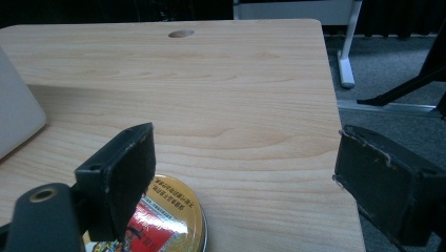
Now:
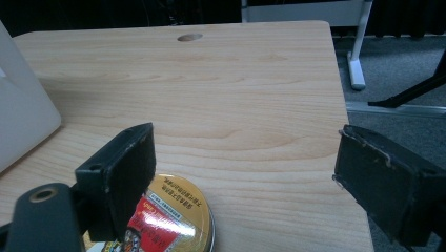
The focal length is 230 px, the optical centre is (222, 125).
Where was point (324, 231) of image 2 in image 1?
[317, 230]
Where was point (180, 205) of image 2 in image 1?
[172, 206]
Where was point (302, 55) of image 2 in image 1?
[294, 53]
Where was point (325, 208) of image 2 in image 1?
[318, 207]
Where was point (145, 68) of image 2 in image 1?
[135, 65]
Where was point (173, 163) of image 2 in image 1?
[164, 162]
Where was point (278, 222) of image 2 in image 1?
[271, 221]
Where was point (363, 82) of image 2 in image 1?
[352, 80]
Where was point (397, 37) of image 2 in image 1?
[385, 37]
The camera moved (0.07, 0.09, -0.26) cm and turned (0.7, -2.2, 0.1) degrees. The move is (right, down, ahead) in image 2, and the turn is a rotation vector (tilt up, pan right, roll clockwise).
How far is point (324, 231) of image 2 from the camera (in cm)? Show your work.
In image 1: (317, 230)
Lens distortion: small
With the camera's turn undone = (317, 230) rotated by (-0.7, 2.2, -0.1) degrees = (328, 235)
Shift in x = 328 - 324 = 4 px, too small to triangulate
Depth by eye ≈ 12.7 cm
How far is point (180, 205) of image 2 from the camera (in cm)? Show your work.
In image 1: (172, 206)
Lens distortion: small
With the camera's turn undone = (172, 206) rotated by (-0.7, 2.2, -0.1) degrees = (181, 209)
Shift in y = 209 - 205 = 4 px, too small to triangulate
Depth by eye ≈ 12.2 cm
